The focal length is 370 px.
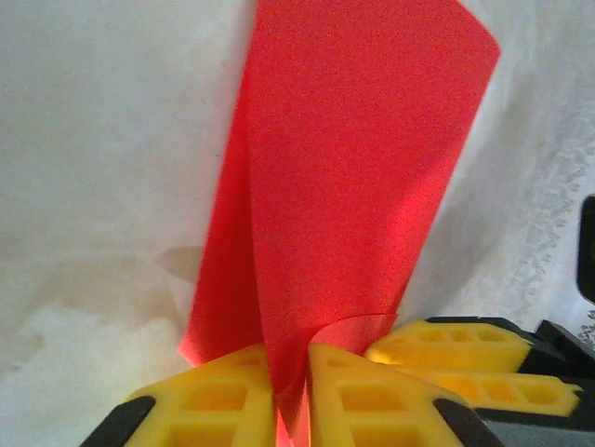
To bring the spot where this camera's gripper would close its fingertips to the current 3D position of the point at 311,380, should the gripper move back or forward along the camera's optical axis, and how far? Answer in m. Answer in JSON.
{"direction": "back", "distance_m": 0.020}

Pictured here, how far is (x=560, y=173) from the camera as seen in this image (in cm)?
28.3

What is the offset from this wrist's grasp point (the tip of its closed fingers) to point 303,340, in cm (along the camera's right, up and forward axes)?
(0.3, 0.1, 1.3)

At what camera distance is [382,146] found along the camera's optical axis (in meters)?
0.11

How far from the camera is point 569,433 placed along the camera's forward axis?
3.75 inches

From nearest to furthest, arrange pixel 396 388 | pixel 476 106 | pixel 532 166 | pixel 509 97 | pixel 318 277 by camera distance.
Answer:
pixel 396 388, pixel 318 277, pixel 476 106, pixel 509 97, pixel 532 166

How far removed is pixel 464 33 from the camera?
118 millimetres

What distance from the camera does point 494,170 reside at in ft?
0.59

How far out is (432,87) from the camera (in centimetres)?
11.5

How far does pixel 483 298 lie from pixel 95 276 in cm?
24.2

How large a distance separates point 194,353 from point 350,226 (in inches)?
2.15

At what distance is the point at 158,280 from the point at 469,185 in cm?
14.3

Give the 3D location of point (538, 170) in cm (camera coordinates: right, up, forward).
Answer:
(16.2, 3.6, 23.6)

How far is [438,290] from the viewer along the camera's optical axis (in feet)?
0.58

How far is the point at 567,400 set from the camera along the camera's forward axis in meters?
0.11

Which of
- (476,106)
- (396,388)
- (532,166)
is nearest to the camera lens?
(396,388)

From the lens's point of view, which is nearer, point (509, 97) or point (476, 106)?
point (476, 106)

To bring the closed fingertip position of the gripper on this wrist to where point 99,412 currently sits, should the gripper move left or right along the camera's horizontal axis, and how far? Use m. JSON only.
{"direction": "left", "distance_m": 0.038}

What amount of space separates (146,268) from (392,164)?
0.257 feet

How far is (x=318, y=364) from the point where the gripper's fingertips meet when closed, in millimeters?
18

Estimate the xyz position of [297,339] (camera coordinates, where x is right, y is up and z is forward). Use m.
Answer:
(0.002, -0.032, 0.103)

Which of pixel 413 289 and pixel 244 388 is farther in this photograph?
pixel 413 289

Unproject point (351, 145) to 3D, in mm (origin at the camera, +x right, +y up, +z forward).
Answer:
(16, 21, 97)

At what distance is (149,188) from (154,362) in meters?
0.04

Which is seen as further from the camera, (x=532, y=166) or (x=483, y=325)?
(x=532, y=166)

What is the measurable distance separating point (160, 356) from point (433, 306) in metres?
0.14

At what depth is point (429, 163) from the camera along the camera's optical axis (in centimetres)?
12.7
